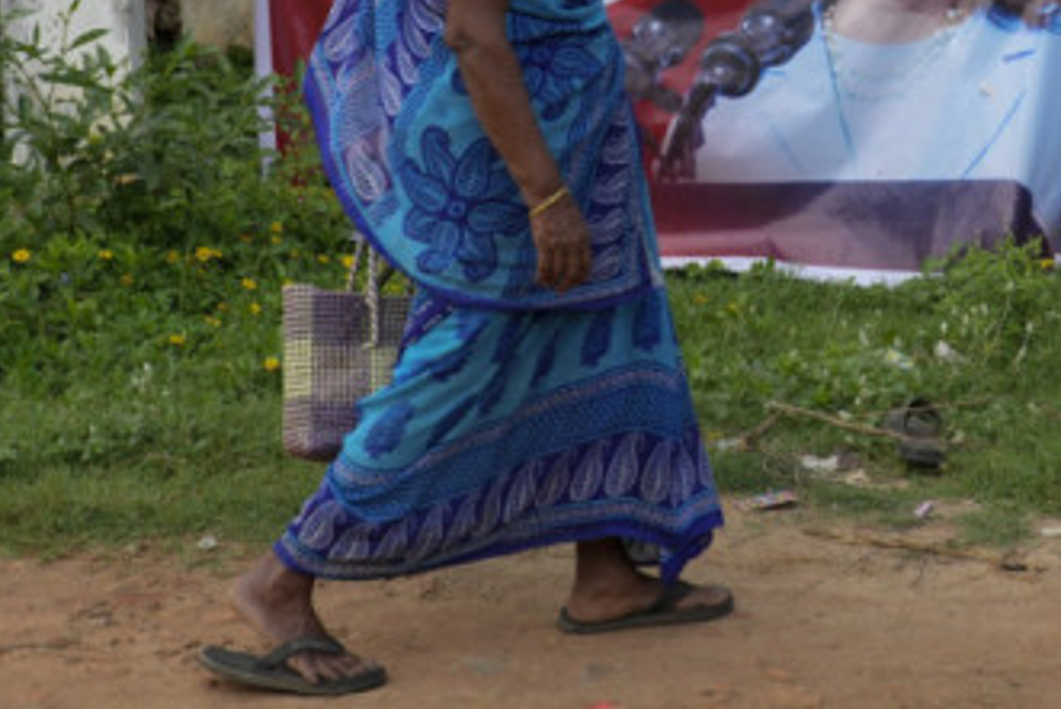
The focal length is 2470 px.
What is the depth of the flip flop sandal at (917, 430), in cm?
551.6
